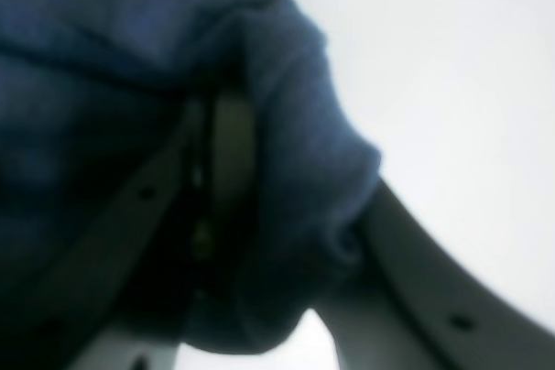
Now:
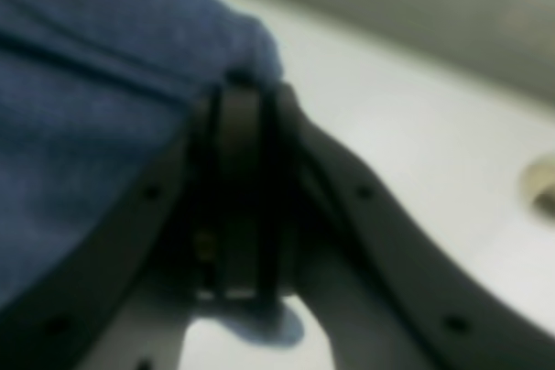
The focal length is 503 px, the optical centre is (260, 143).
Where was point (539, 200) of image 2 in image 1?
out of view
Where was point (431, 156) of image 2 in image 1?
out of view
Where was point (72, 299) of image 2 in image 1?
on the gripper
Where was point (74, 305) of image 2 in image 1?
on the gripper
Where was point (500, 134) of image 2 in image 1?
out of view
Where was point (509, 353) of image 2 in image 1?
on the gripper
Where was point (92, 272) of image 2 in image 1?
on the gripper
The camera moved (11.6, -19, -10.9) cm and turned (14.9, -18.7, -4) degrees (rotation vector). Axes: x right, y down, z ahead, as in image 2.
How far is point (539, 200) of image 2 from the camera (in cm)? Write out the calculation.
In image 1: out of view, so can't triangulate
Depth by eye ~ 43.2 cm
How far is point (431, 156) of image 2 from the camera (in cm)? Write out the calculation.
In image 1: out of view, so can't triangulate
Depth by eye ~ 45.2 cm
